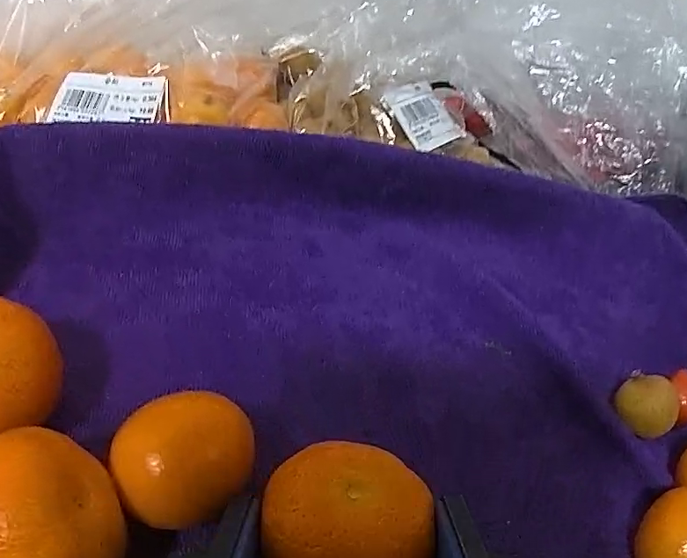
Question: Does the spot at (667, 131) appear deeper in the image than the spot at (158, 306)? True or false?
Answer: True

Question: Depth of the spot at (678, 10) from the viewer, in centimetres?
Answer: Approximately 22.7 cm

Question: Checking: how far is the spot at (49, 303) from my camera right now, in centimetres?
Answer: Approximately 16.3 cm

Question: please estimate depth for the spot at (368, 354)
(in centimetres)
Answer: Approximately 17.8 cm

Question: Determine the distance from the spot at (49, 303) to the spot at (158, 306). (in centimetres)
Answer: Approximately 3.8 cm

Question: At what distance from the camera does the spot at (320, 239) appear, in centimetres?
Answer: Approximately 21.8 cm

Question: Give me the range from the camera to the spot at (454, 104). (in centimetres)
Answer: Approximately 27.6 cm

